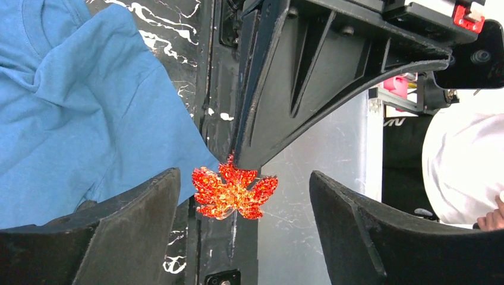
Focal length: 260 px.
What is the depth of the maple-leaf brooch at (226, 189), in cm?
14.2
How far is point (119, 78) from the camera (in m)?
0.36
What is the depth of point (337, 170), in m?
0.65
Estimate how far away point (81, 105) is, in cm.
30.2
